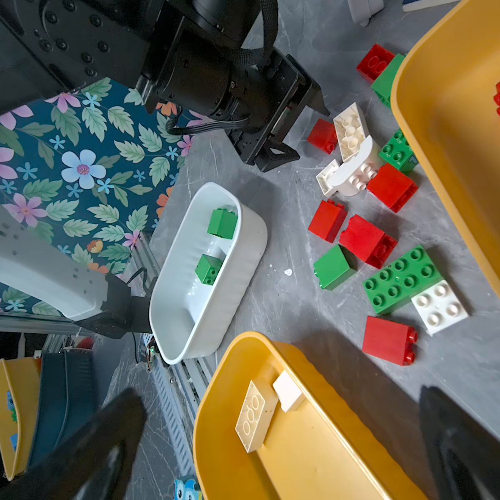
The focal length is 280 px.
**Is the yellow tub @ (319, 457) farther from the camera than the small green brick @ (222, 219)? Answer farther if so, closer if not.**
closer

**Should the robot move its gripper left or right to line up with the yellow tub @ (319, 457)?**
right

**Moving the yellow tub @ (319, 457) toward the small green brick @ (222, 219): is that a move to the left or to the right in this view?**
left

**in the picture, is the small green brick @ (222, 219) down or up relative to the yellow tub @ (319, 457)?**
up

